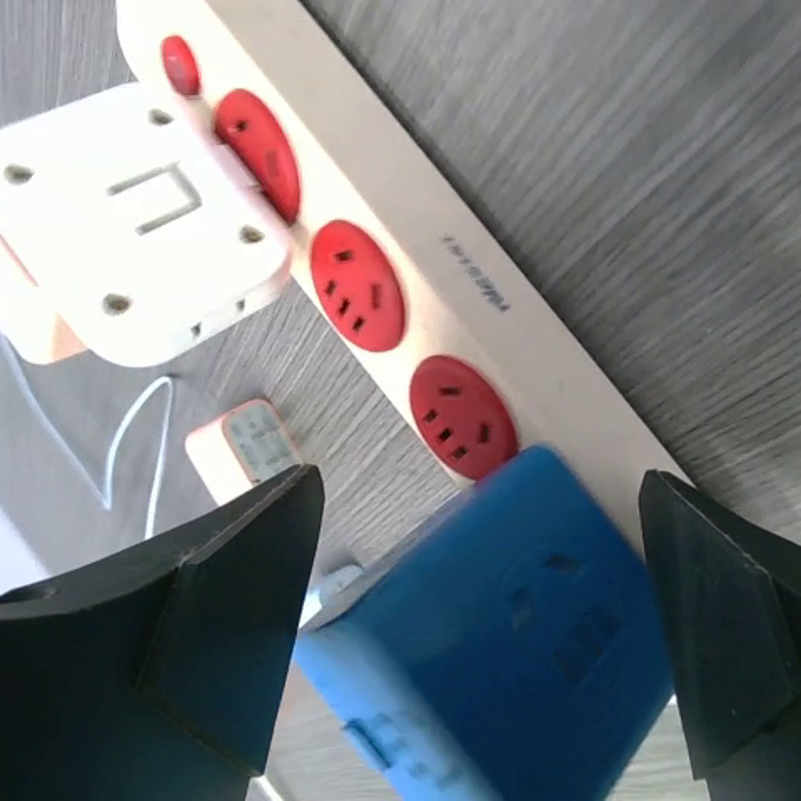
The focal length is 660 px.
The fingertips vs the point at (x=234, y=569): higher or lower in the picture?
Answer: In the picture, the fingertips appear higher than the point at (x=234, y=569).
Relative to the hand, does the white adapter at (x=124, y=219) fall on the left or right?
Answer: Should be left.
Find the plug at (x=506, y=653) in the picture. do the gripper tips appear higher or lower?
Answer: In the picture, the gripper tips appear higher than the plug at (x=506, y=653).
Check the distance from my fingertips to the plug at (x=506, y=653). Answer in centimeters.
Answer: I'd put it at 4.0 centimeters.
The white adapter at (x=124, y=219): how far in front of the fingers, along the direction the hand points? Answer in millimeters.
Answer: 48 millimeters forward.
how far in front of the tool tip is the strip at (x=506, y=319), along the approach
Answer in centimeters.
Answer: 3.7 centimeters along the approach axis.
